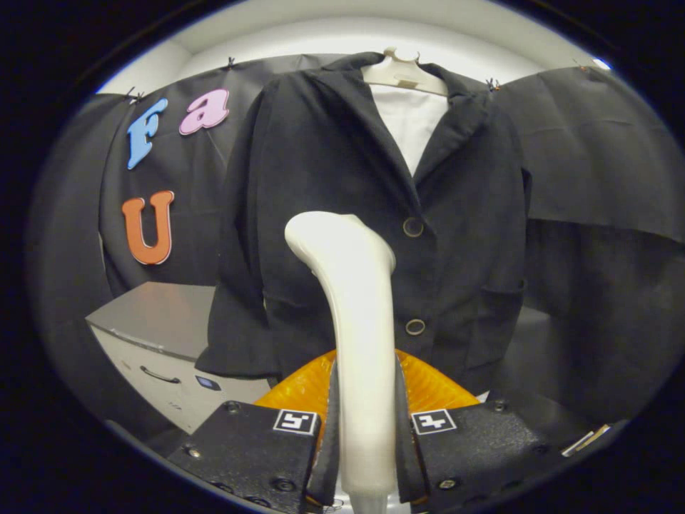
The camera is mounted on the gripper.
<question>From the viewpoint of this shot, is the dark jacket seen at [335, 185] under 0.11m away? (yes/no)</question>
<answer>no</answer>
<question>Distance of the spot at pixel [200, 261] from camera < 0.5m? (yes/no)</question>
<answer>no</answer>
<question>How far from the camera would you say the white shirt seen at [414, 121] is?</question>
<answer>It's roughly 0.227m from the lens.</answer>
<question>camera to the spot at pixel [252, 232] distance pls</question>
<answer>Roughly 0.265m from the viewpoint.</answer>
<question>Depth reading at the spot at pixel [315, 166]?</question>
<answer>Roughly 0.225m.</answer>
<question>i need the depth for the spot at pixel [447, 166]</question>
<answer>Maybe 0.227m.</answer>
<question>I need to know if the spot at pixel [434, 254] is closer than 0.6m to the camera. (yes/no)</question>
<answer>yes</answer>
